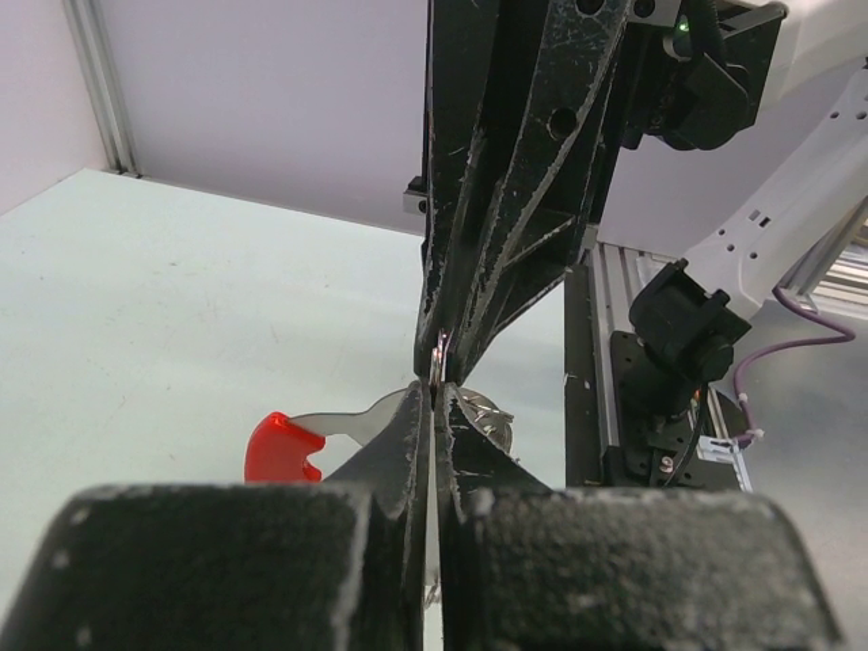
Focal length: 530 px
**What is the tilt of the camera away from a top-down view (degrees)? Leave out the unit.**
49

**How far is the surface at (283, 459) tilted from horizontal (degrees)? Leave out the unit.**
69

